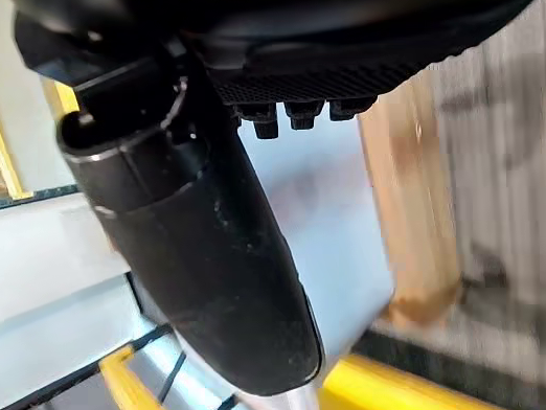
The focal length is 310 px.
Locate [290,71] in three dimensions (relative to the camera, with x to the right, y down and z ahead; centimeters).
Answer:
(0.3, -2.7, 6.5)

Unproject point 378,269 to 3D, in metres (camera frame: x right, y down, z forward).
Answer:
(0.189, 0.117, 0.569)

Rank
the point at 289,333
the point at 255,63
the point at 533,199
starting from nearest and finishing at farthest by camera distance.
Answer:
1. the point at 255,63
2. the point at 289,333
3. the point at 533,199

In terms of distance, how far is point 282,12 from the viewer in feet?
0.163

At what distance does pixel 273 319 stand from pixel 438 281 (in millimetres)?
652

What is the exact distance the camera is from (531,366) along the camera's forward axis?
589 millimetres

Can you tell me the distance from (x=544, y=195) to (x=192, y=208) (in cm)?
65.9

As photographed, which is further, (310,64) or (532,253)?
(532,253)

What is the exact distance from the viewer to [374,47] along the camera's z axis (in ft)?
0.185

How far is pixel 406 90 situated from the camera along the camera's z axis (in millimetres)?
637

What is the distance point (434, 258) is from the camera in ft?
2.072

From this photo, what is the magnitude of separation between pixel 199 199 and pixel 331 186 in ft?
1.483

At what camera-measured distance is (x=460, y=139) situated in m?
0.600

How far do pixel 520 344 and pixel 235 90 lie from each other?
765 mm

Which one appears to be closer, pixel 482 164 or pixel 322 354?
pixel 322 354

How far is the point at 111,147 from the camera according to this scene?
0.059m

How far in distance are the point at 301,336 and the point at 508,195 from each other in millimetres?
626

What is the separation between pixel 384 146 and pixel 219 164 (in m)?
0.552

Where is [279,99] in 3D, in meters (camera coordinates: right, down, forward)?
(0.002, -0.027, 0.082)

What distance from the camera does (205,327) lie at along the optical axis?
0.081m

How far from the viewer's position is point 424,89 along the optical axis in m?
0.627

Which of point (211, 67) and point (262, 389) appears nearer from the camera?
point (211, 67)

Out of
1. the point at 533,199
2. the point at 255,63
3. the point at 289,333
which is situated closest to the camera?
the point at 255,63
